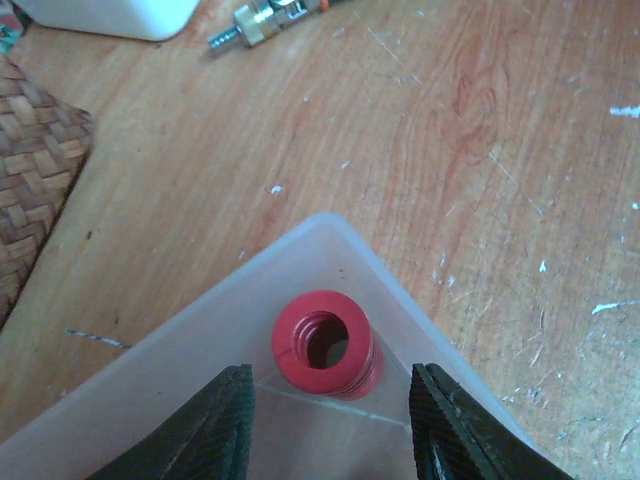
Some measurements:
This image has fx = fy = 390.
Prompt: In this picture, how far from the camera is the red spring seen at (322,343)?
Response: approx. 0.127 metres

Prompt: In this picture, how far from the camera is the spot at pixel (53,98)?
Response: approx. 0.197 metres

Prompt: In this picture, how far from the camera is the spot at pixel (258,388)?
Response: approx. 0.163 metres

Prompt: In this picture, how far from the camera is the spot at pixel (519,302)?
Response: approx. 0.156 metres

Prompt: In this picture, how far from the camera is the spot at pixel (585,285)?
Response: approx. 0.154 metres

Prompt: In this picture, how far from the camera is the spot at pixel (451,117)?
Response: approx. 0.194 metres

